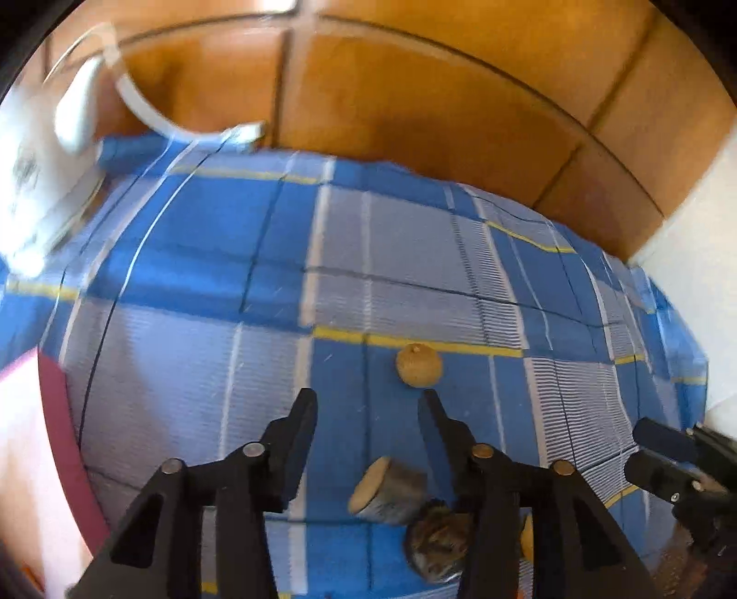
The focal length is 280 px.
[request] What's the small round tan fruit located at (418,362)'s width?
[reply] Roughly 0.03 m.
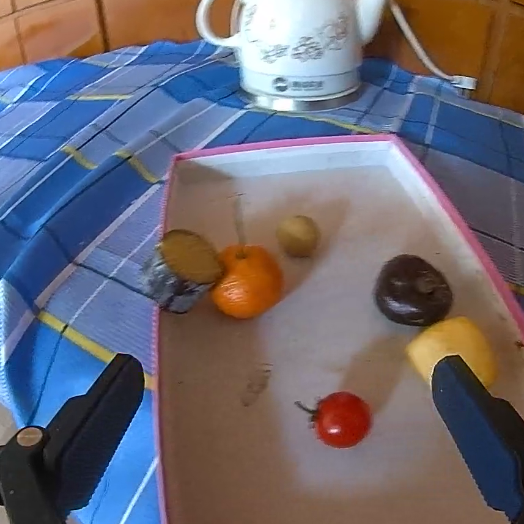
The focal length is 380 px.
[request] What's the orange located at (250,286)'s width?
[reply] Roughly 0.03 m.
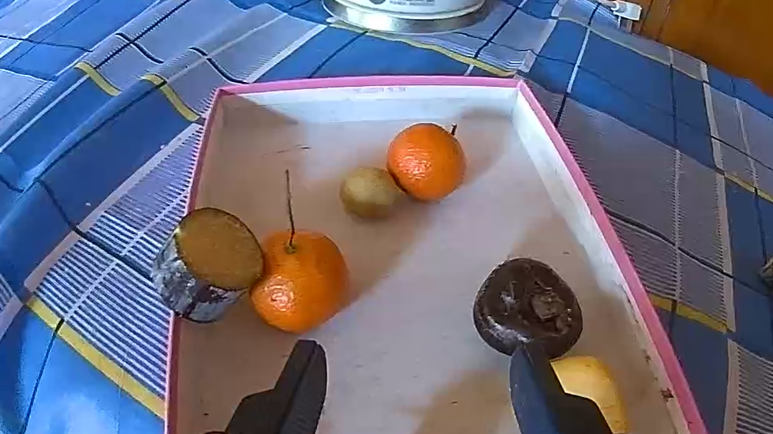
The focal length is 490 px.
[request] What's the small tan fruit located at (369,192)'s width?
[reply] Roughly 0.03 m.
